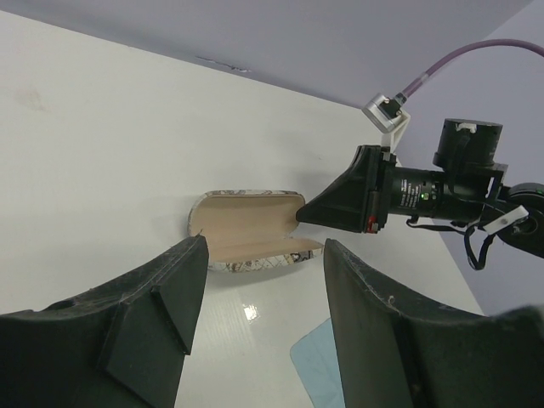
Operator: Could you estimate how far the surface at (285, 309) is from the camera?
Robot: 38.0 cm
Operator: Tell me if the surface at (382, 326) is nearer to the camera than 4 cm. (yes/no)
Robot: no
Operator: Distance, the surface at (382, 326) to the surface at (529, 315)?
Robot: 3.6 cm
